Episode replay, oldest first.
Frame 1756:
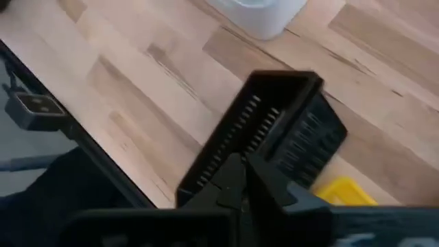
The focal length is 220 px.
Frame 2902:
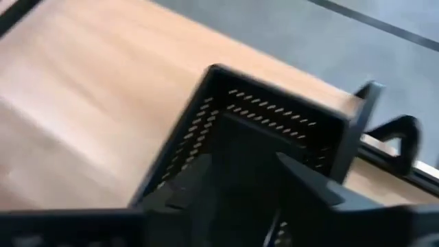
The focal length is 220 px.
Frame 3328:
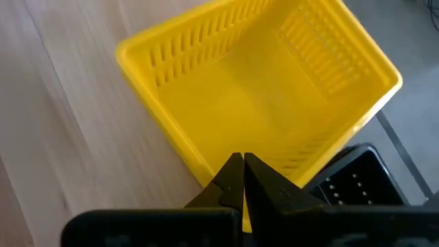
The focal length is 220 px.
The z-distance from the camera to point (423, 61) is 1937 millimeters.
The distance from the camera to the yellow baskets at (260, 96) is 335 millimeters.
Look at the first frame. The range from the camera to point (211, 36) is 271 millimeters.
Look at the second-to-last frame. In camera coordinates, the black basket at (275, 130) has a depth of 208 millimeters.
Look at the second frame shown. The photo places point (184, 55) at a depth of 255 millimeters.
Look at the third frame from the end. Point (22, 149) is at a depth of 1487 millimeters.
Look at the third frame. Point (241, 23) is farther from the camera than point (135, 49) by 97 millimeters.
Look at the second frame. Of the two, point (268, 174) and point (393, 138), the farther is point (393, 138).
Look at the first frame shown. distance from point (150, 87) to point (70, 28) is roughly 171 millimeters
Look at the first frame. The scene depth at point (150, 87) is 288 millimeters.
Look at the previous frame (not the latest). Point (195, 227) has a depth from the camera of 74 millimeters.
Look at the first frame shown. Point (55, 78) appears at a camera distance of 332 millimeters.
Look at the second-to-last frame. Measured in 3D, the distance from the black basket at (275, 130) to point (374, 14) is 1938 millimeters.
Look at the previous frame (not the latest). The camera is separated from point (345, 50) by 1492 millimeters.
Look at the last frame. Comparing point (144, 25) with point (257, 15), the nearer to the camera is point (257, 15).
